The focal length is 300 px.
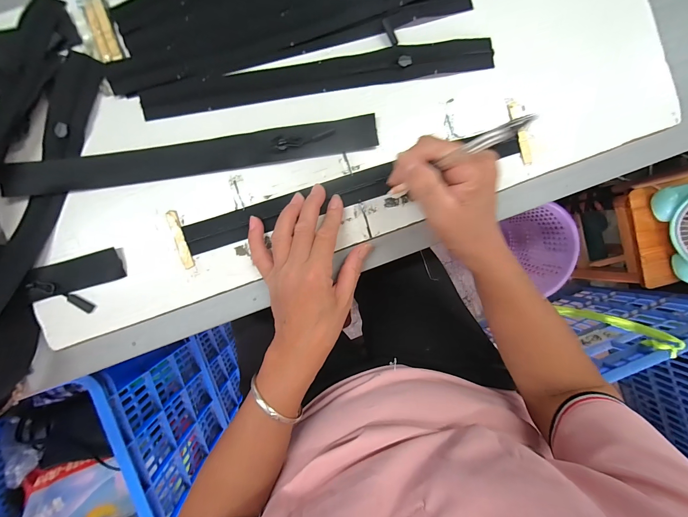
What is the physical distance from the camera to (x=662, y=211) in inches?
24.99

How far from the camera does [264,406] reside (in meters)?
0.280

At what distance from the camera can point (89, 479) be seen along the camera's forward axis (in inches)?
23.07

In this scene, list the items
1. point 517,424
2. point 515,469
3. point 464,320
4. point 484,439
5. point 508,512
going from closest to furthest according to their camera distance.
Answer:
point 508,512 < point 515,469 < point 484,439 < point 517,424 < point 464,320

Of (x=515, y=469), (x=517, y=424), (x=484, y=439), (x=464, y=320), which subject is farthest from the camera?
(x=464, y=320)

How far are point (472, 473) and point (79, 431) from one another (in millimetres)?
751

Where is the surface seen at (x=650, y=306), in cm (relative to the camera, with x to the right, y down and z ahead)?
(82.9, 13.0, 80.0)

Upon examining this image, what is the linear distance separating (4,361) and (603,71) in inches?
25.77

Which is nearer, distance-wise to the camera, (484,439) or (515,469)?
(515,469)

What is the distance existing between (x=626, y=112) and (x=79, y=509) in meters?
1.080

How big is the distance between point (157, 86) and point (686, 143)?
56.6cm

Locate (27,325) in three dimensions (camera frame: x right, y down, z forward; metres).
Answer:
(-0.302, 0.064, 0.282)

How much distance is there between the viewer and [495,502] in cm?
20.0

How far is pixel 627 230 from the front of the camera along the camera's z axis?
26.45 inches

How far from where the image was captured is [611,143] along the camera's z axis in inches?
12.59

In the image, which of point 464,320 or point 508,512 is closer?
point 508,512

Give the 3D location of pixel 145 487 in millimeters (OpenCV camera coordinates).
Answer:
(-313, 361, 467)

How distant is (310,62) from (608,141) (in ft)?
1.080

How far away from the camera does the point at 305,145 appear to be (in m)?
0.294

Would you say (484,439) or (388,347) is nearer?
(484,439)

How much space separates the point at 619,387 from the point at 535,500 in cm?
128.6

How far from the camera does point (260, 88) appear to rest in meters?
0.295

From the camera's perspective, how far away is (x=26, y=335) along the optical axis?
0.923 feet
